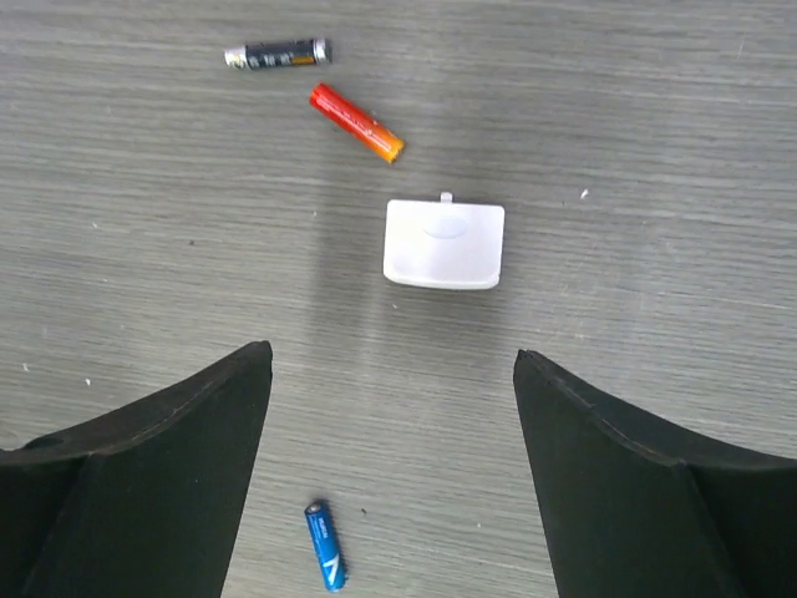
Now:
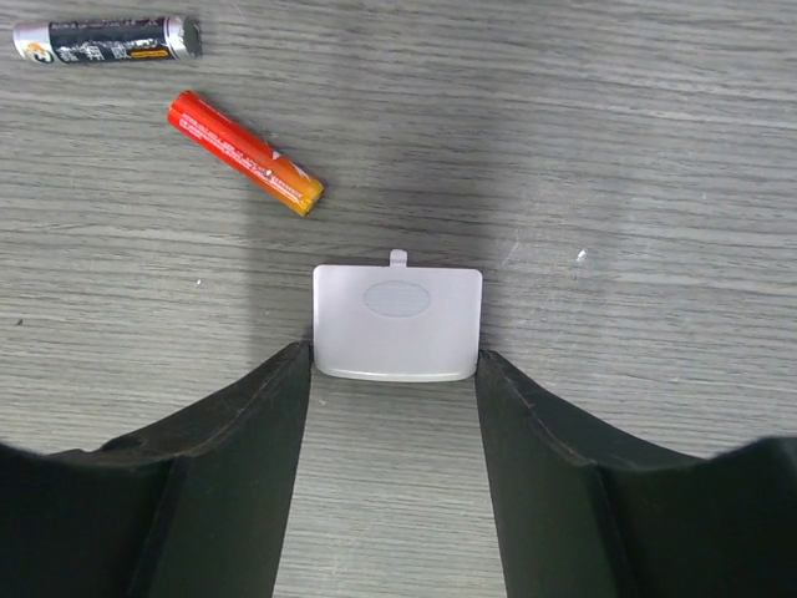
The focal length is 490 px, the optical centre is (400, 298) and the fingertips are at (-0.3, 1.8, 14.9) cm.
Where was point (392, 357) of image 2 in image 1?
[439, 268]
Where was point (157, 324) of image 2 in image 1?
[283, 244]
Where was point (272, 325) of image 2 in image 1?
[362, 245]
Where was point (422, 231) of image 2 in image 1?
[471, 177]
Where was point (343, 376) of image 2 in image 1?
[406, 284]
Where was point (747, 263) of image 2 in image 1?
[710, 200]
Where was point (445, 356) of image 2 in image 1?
[477, 269]
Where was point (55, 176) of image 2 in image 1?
[230, 141]
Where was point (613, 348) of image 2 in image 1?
[611, 266]
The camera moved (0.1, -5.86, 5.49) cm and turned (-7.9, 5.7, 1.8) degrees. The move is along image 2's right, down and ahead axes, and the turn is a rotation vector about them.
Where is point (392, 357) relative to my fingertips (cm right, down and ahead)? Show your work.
In image 1: (439, 268)
Lens distortion: small
Corrected for the turn = (439, 268) rotated by (7.9, -5.7, -1.8) degrees = (388, 199)
Shift in y = 199 − 357 = -158 px
Pixels from centre = 199 − 298 = -99 px
Depth = (focal length × move down − pixels from centre × move ahead) / shift = (490 × (-5.86) − (-99) × 5.49) / (-158) = (-2871.4 − (-543.51)) / (-158) = -2327.89 / (-158) = 14.7 cm
Right of the camera = (x − centre x) × depth / focal length = (392 − 400) × 14.7 / 490 = -0.2 cm
Down from the camera = (y − centre y) × depth / focal length = (357 − 298) × 14.7 / 490 = 1.8 cm
From the fingertips = (right, down, depth) − fingertips = (-0.2, 1.8, 14.7) − (-0.3, 1.8, 14.9) = (0.1, 0.0, -0.2) cm
Would closing now pinch that exact spot? yes
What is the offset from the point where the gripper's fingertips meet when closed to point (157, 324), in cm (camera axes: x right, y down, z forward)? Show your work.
In image 1: (283, 244)
Lens distortion: small
Corrected for the turn = (283, 244) rotated by (7.9, -5.7, -1.8) degrees = (223, 176)
Shift in y = 176 − 324 = -148 px
Pixels from centre = 176 − 298 = -122 px
Depth = (focal length × move down − pixels from centre × move ahead) / shift = (490 × (-5.86) − (-122) × 5.49) / (-148) = (-2871.4 − (-669.78)) / (-148) = -2201.62 / (-148) = 14.9 cm
Right of the camera = (x − centre x) × depth / focal length = (157 − 400) × 14.9 / 490 = -7.4 cm
Down from the camera = (y − centre y) × depth / focal length = (324 − 298) × 14.9 / 490 = 0.8 cm
From the fingertips = (right, down, depth) − fingertips = (-7.4, 0.8, 14.9) − (-0.3, 1.8, 14.9) = (-7.1, -1.0, 0.0) cm
Would closing now pinch that exact spot? no
